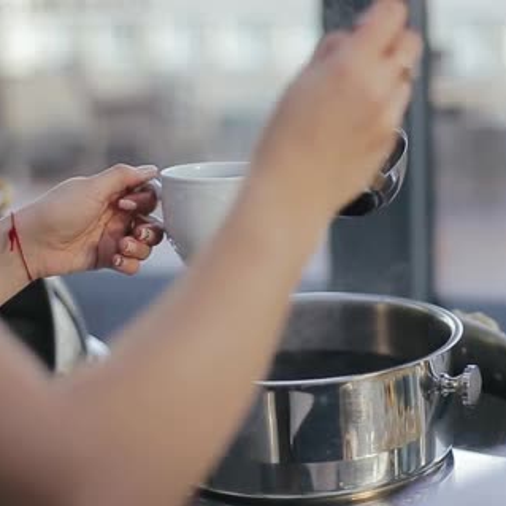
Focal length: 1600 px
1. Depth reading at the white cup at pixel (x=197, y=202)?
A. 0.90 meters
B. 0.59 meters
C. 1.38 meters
C
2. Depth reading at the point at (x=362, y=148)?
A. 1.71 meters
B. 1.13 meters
B
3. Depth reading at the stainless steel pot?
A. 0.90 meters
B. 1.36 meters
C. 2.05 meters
B
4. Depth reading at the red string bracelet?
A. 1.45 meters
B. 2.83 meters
A
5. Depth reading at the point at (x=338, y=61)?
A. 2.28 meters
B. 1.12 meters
B
